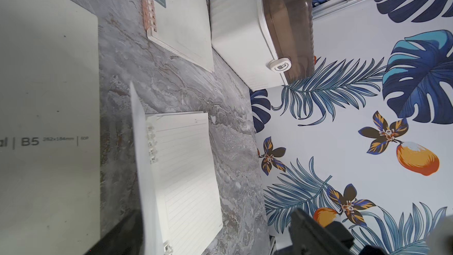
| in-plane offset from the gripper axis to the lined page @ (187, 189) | left by 5 cm / down by 12 cm |
